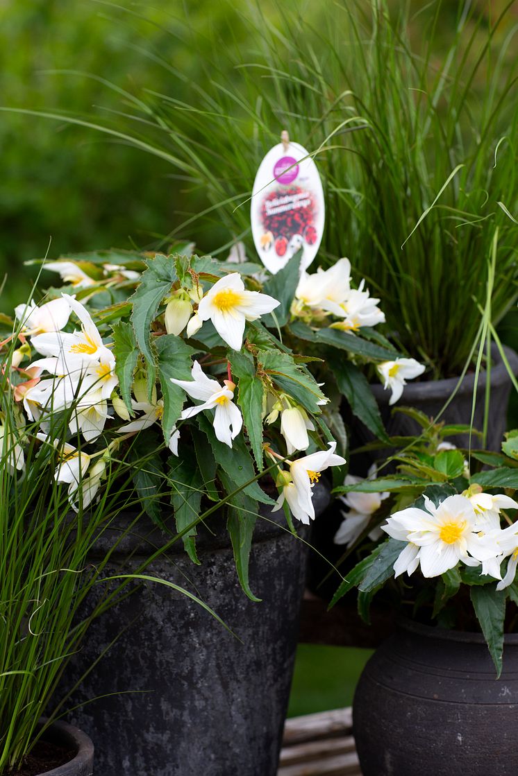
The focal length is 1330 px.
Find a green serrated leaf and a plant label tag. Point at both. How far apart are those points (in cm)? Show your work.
Green serrated leaf: at (150, 305), depth ~ 81.1 cm
Plant label tag: at (287, 207), depth ~ 100.2 cm
Difference in the image plane ~ 12.3 cm
Depth difference = 100.2 - 81.1 = 19.1 cm
Straight-line distance = sqrt(difference in the image plane**2 + depth difference**2) = sqrt(12.3**2 + 19.1**2) = 22.7 cm
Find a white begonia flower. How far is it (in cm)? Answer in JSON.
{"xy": [440, 536], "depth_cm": 85.1}
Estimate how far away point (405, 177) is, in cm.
104.2
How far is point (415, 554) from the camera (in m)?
0.861
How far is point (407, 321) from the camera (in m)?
1.078
